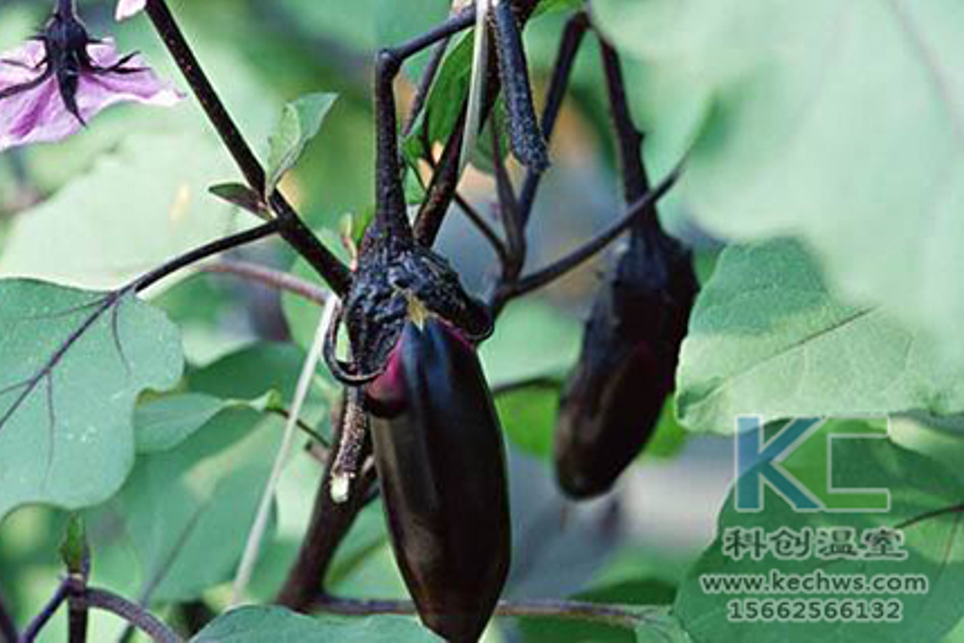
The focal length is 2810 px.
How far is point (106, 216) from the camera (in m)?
0.85
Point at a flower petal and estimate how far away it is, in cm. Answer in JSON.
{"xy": [46, 97], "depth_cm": 65.5}
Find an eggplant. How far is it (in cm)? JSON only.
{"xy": [443, 477], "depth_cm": 63.3}
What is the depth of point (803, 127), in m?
0.54
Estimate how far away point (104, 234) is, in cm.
84.4
